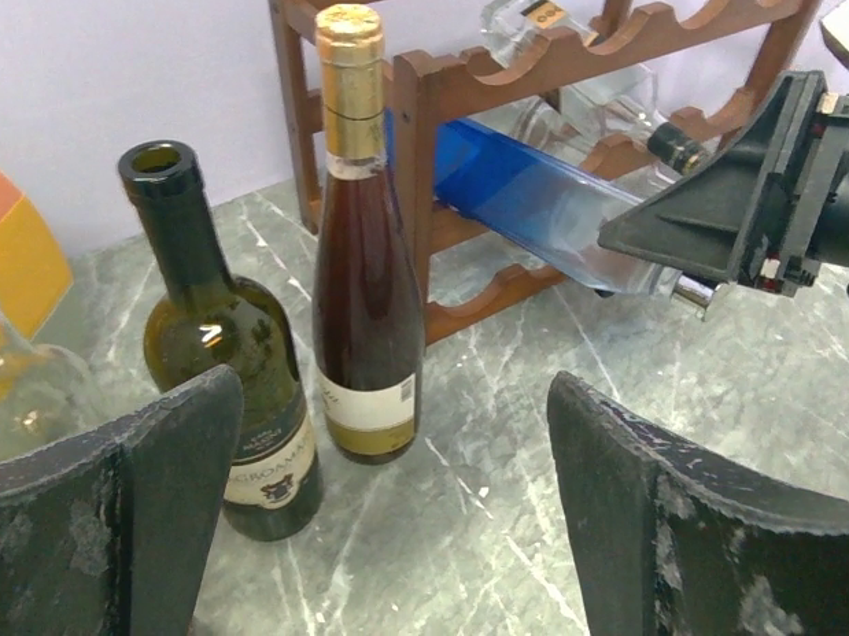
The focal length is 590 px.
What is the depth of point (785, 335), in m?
0.560
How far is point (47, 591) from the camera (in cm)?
7.1
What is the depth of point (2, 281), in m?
0.384
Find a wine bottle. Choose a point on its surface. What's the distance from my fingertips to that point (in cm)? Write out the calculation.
Where the fingertips would meet: pixel (392, 380), depth: about 14.9 cm
Wine bottle: pixel (218, 324), depth: about 27.8 cm
Forward = object depth - fingertip depth = 27.8 - 14.9 = 12.9 cm
Right of the fingertips: about -8.7 cm
Down from the fingertips: about -1.1 cm
Straight-line distance = sqrt(forward^2 + right^2 + down^2) = sqrt(12.9^2 + (-8.7)^2 + (-1.1)^2) = 15.6 cm
